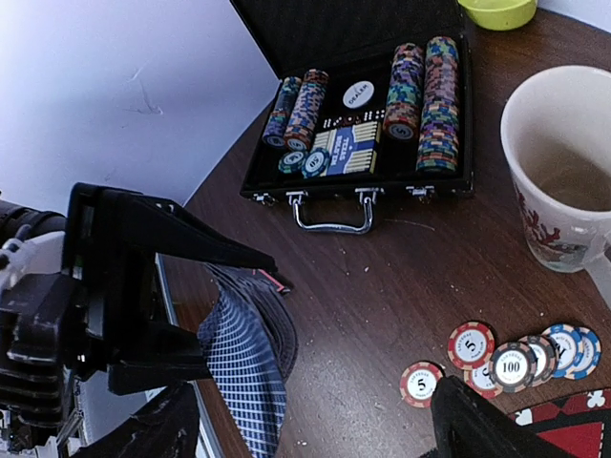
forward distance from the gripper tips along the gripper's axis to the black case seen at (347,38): 399 millimetres
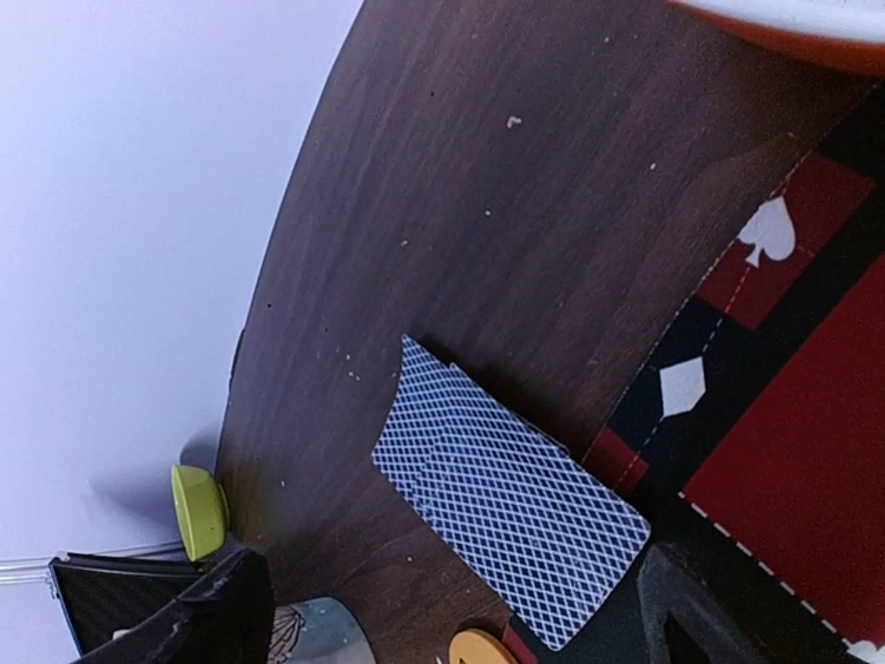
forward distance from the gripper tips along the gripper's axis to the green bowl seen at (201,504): 249 millimetres
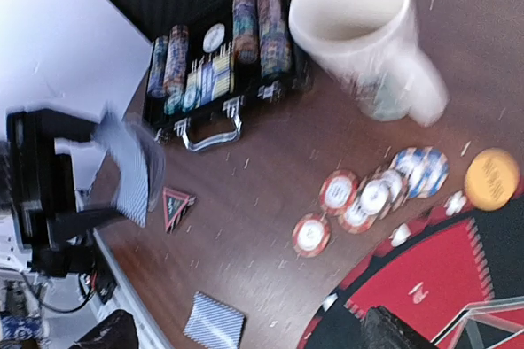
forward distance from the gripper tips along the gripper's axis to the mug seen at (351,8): 199 millimetres
